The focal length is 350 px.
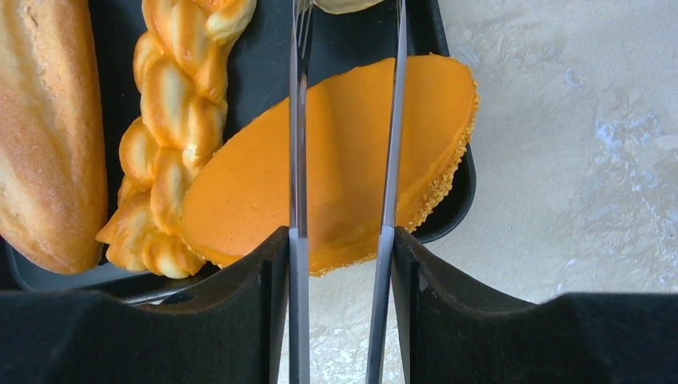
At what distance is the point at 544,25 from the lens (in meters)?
0.230

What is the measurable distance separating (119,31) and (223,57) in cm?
8.3

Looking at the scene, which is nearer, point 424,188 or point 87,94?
point 424,188

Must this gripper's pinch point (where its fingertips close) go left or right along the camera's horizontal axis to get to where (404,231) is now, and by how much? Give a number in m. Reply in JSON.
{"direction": "right", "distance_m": 0.024}

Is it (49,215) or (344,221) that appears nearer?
(344,221)

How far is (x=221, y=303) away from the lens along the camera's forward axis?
6.8 centimetres

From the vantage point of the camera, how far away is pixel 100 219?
0.218 meters

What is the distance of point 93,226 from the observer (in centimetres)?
21.5

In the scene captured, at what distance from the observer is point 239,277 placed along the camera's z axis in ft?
0.293

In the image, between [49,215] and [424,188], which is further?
[49,215]

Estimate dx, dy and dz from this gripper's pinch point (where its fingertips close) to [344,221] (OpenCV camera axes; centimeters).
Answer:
(0.1, -0.4, 2.1)

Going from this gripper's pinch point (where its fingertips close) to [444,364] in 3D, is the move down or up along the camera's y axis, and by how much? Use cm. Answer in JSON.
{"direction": "down", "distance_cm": 1.7}

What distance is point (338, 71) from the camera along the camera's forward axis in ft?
0.773

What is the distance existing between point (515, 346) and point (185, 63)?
23.0 centimetres

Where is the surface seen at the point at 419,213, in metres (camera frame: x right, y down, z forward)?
(0.037, 0.008, 0.175)

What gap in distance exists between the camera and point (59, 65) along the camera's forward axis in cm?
19.6

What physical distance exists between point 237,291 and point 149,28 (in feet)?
0.682

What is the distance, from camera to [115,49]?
0.238 metres

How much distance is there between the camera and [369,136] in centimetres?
17.2

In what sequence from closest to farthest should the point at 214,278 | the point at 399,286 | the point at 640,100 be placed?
1. the point at 214,278
2. the point at 399,286
3. the point at 640,100

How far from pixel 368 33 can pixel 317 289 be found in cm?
17.8

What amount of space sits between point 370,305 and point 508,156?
13.9 cm

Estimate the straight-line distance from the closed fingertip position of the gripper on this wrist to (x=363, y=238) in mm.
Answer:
24

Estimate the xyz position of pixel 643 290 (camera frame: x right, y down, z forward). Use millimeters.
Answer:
(204, 64, 233)

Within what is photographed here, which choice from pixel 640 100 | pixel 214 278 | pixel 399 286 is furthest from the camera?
pixel 640 100

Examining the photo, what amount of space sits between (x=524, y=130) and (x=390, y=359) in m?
0.183

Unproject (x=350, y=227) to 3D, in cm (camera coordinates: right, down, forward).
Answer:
(0.3, 1.5, 17.0)
